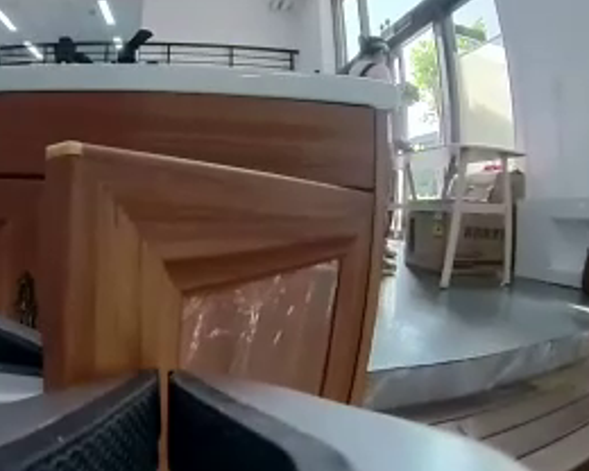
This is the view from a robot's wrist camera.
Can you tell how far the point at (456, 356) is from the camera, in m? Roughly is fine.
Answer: 0.98
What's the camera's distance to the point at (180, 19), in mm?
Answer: 6136
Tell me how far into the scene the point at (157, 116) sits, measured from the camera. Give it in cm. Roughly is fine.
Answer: 26
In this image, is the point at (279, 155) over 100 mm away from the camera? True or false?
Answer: true
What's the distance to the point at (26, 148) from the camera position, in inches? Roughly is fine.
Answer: 9
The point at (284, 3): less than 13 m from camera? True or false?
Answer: true
